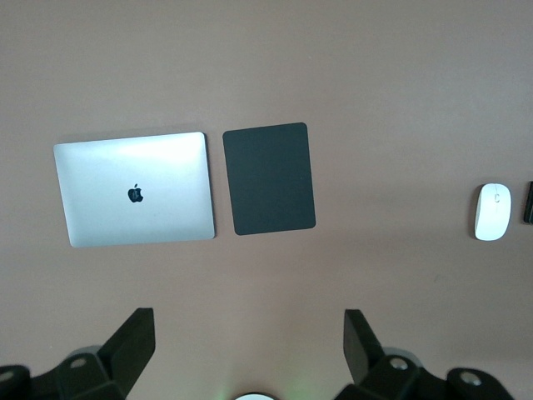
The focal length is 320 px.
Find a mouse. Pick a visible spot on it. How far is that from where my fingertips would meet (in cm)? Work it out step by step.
Where the fingertips would meet: pixel (248, 325), depth: about 16.4 cm
Mouse: pixel (493, 211), depth: about 61.3 cm
Forward = object depth - fingertip depth = 61.3 - 16.4 = 44.9 cm
Right of the fingertips: about 44.0 cm
Down from the fingertips: about -4.8 cm
Distance = sqrt(forward^2 + right^2 + down^2) = sqrt(44.9^2 + 44.0^2 + (-4.8)^2) = 63.0 cm
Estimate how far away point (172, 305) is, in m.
0.687
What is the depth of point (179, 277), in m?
0.676
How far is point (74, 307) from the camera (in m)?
0.694
